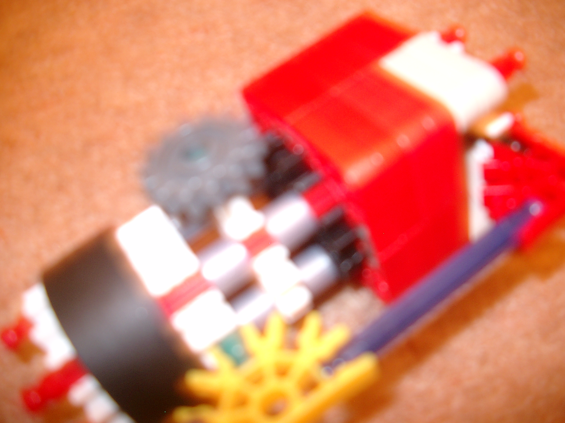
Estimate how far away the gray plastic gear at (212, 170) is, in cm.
13.8
